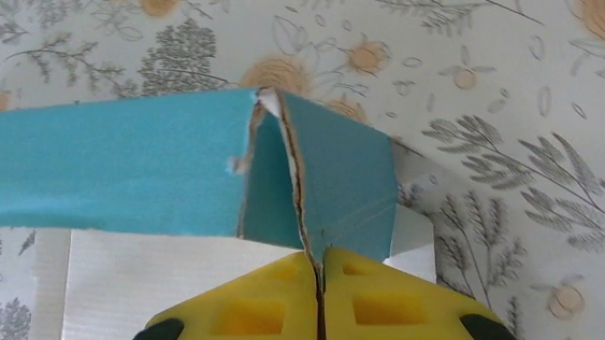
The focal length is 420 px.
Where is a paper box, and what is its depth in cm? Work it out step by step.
Location: (260, 165)
Edge pixels: (173, 234), (190, 94)
Size in pixels = sqrt((190 - 173)^2 + (234 - 94)^2) = 141 px
Real size: about 2.5 cm
Distance from the camera = focal length * real size / size in pixels = 420 * 2.5 / 141 = 7.4 cm
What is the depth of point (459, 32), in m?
0.200
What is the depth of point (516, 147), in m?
0.182
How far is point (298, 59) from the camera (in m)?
0.225
